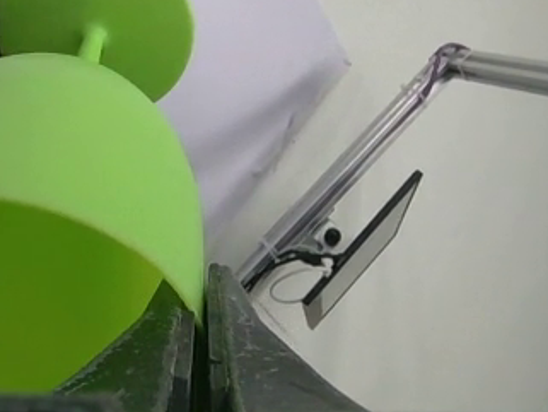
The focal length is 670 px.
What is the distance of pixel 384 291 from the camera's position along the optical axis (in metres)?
1.27

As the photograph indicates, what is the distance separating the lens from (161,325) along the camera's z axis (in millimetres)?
118

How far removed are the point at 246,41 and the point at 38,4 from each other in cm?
68.6

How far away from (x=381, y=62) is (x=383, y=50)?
19mm

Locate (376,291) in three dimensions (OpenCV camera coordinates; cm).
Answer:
(18.5, 15.6, 125.6)

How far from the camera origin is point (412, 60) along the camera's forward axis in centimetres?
114.4

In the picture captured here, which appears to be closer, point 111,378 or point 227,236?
point 111,378

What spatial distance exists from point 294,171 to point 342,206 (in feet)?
0.30

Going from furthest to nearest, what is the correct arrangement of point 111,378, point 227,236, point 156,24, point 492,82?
point 227,236 → point 492,82 → point 156,24 → point 111,378

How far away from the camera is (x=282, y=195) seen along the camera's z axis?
1.05 meters

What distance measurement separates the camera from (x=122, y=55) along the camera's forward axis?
0.24m

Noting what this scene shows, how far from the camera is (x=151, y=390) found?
0.286 feet

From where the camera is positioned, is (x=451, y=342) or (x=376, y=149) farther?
(x=451, y=342)

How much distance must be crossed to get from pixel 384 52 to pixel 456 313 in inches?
24.13

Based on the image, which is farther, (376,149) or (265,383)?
(376,149)

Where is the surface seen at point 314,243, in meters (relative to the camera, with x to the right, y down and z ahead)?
(0.053, 0.050, 0.912)

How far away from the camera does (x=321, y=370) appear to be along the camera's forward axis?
1.23 m

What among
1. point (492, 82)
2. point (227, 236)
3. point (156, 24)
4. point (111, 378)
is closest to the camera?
point (111, 378)

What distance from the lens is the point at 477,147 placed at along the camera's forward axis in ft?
4.22

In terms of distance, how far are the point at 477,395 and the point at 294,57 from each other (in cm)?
100.0

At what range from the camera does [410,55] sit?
1.14m

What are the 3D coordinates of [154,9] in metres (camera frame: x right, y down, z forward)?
(-0.043, -0.070, 0.233)

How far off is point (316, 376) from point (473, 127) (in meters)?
1.22
